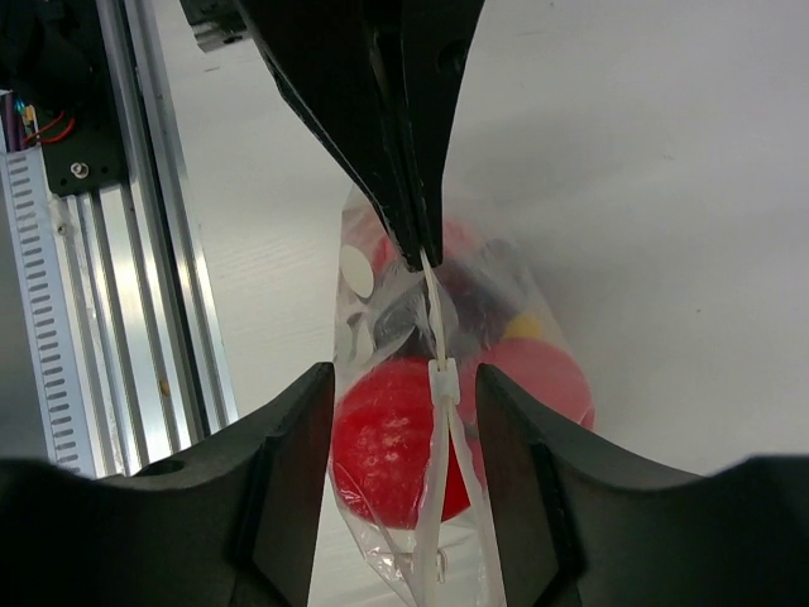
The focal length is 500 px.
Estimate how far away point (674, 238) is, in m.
0.390
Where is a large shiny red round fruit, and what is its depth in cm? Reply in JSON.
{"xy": [383, 417], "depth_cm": 21.0}
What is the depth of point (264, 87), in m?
0.431
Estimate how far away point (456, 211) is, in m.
0.394
